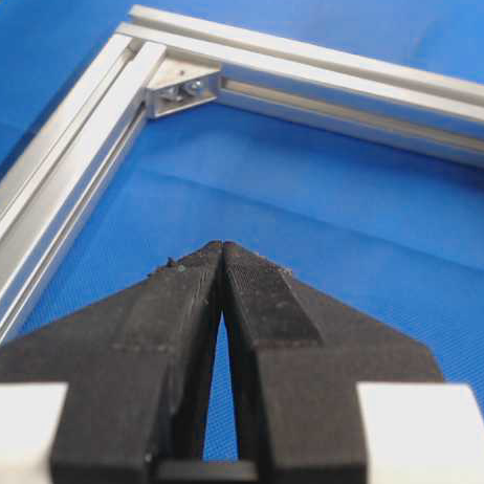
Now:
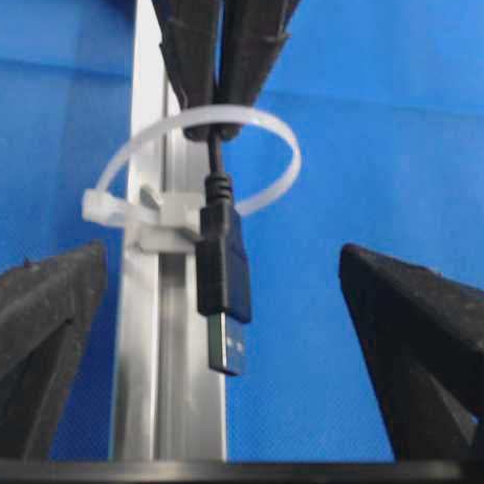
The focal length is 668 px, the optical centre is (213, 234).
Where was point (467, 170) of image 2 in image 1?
out of view
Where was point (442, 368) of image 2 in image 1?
on the gripper
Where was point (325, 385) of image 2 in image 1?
out of view
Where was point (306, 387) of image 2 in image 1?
out of view
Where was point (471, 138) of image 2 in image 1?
out of view
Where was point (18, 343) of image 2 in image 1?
on the gripper
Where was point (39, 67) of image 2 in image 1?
out of view
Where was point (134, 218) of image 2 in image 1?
out of view
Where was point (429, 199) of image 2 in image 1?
out of view
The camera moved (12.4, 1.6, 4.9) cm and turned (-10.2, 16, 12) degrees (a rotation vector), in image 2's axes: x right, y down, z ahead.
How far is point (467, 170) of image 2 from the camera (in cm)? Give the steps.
Match in image 1: out of view, so can't triangulate
Depth by eye ≈ 26.9 cm
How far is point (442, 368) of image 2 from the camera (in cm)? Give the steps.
Match in image 1: it moves with the camera, so can't triangulate
Depth by eye ≈ 9.7 cm
